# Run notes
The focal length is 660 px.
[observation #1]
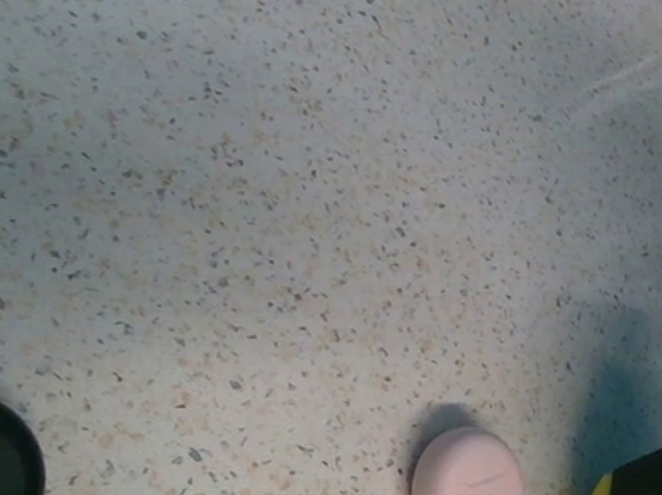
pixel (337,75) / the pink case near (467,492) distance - 0.173 metres.
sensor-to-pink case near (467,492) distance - 0.235 metres.
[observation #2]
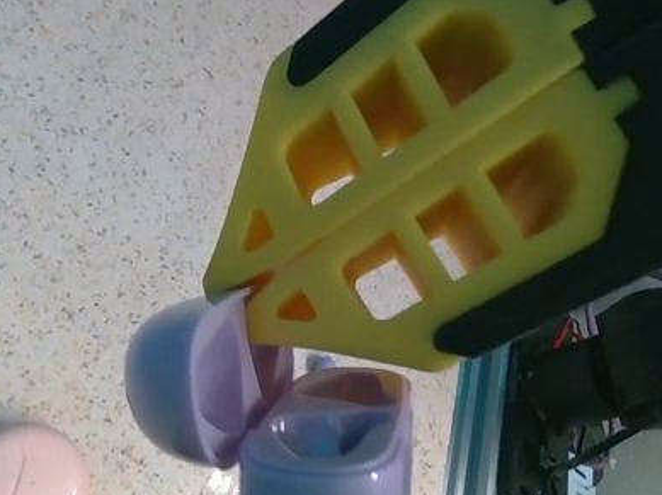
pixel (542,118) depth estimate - 0.081 metres.
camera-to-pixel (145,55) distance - 0.397 metres.
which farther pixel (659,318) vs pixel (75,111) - Pixel (659,318).
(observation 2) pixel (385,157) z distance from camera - 0.089 metres.
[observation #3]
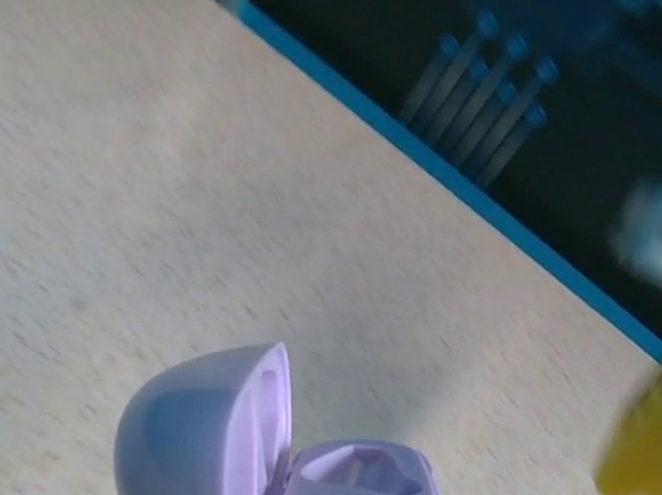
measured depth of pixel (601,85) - 0.623 metres.
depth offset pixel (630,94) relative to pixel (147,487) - 0.549 metres.
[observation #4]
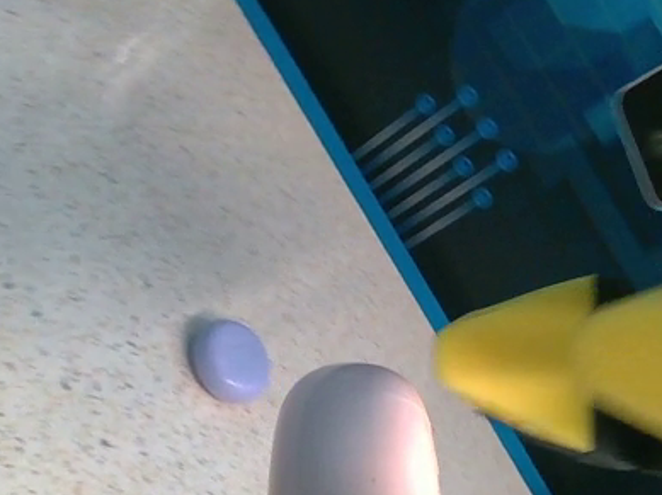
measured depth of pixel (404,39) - 0.682 metres.
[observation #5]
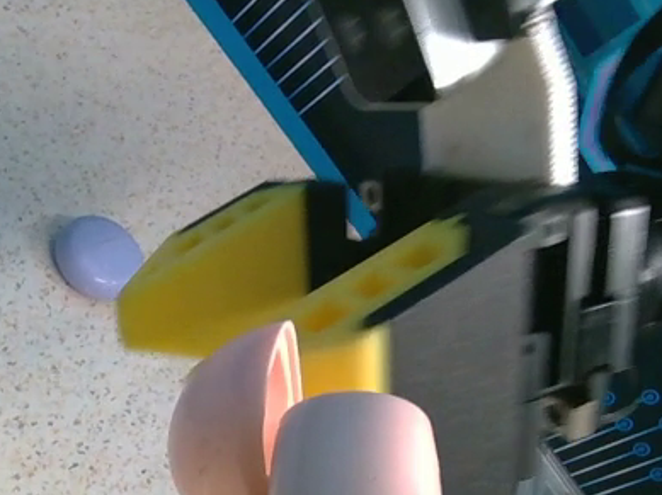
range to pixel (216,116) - 0.556 metres.
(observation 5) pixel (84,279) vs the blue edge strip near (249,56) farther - The blue edge strip near (249,56).
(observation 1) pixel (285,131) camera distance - 0.259 metres.
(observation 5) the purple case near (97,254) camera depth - 0.357 metres.
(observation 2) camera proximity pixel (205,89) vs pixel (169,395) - Pixel (169,395).
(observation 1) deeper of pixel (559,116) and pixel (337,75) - Pixel (559,116).
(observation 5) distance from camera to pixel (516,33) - 0.154 metres.
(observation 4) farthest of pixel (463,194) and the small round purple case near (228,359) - Pixel (463,194).
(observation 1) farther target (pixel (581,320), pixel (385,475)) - Pixel (581,320).
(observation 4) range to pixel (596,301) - 0.210 metres.
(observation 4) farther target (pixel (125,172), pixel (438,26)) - Pixel (438,26).
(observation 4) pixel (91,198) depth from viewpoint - 0.377 metres.
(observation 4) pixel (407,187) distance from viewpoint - 0.700 metres.
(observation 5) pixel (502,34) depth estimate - 0.155 metres.
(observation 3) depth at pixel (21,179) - 0.407 metres.
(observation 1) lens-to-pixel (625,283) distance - 0.354 metres.
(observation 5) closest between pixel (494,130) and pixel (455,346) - Pixel (455,346).
